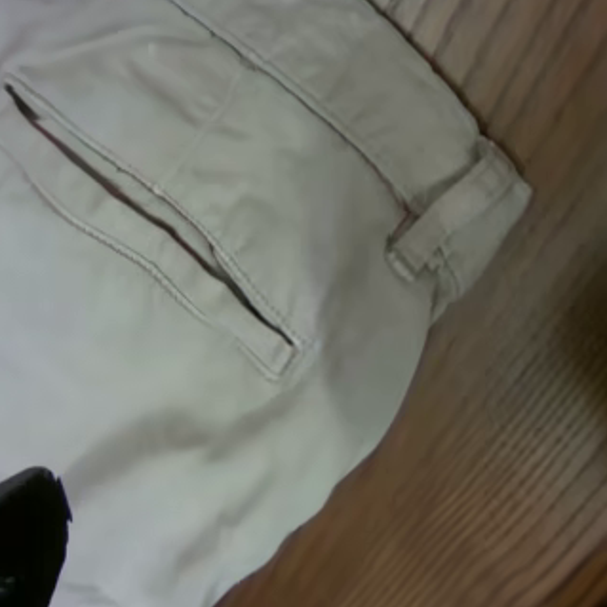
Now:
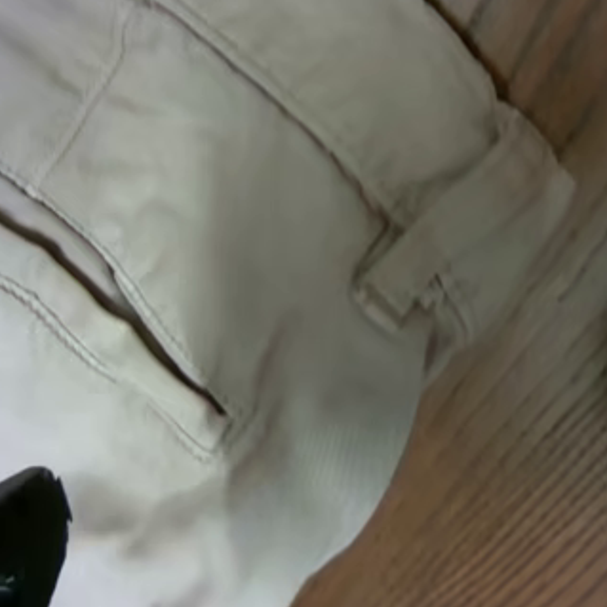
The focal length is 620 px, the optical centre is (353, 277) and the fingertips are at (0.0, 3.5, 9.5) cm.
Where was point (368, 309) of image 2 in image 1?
[395, 265]
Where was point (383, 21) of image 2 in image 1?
[406, 82]
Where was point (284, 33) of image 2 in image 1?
[344, 89]
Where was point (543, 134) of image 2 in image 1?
[509, 157]
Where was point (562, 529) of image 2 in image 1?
[529, 457]
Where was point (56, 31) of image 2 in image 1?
[186, 83]
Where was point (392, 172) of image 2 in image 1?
[413, 178]
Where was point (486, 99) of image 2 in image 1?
[472, 134]
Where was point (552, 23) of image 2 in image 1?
[515, 86]
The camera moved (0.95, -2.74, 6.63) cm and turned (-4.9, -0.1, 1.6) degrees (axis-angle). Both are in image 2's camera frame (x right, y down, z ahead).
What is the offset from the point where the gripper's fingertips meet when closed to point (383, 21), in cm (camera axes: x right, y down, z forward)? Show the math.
Same point in image 1: (406, 82)
Lens distortion: small
With the camera's turn undone = (406, 82) rotated by (4.9, 0.1, -1.6) degrees = (402, 20)
Parallax in x = 402 − 383 = 19 px
Pixels from centre = 402 − 353 = 49 px
Depth = (focal length × move right − pixels from centre × move ahead) / parallax = (620 × 0.95 − 49 × 6.63) / 19 = (589 − 324.87) / 19 = 264.13 / 19 = 13.9 cm
Right of the camera = (x − centre x) × depth / focal length = (383 − 353) × 13.9 / 620 = 0.7 cm
Down from the camera = (y − centre y) × depth / focal length = (21 − 277) × 13.9 / 620 = -5.7 cm
From the fingertips = (right, down, depth) − fingertips = (0.7, -5.7, 13.9) − (0.0, 3.5, 9.5) = (0.7, -9.2, 4.4) cm
If I closed now, would that point be between the fingertips? no
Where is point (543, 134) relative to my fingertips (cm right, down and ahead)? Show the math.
Same point in image 1: (509, 157)
Lens distortion: small
With the camera's turn undone = (509, 157) rotated by (4.9, 0.1, -1.6) degrees = (509, 96)
Parallax in y = 96 − 134 = -38 px
Pixels from centre = 96 − 277 = -181 px
Depth = (focal length × move down − pixels from centre × move ahead) / parallax = (620 × (-2.74) − (-181) × 6.63) / (-38) = (-1698.8 − (-1200.03)) / (-38) = -498.77 / (-38) = 13.1 cm
Right of the camera = (x − centre x) × depth / focal length = (543 − 353) × 13.1 / 620 = 4.0 cm
Down from the camera = (y − centre y) × depth / focal length = (134 − 277) × 13.1 / 620 = -3.0 cm
From the fingertips = (right, down, depth) − fingertips = (4.0, -3.0, 13.1) − (0.0, 3.5, 9.5) = (4.0, -6.5, 3.6) cm
If I closed now, would that point be between the fingertips? no
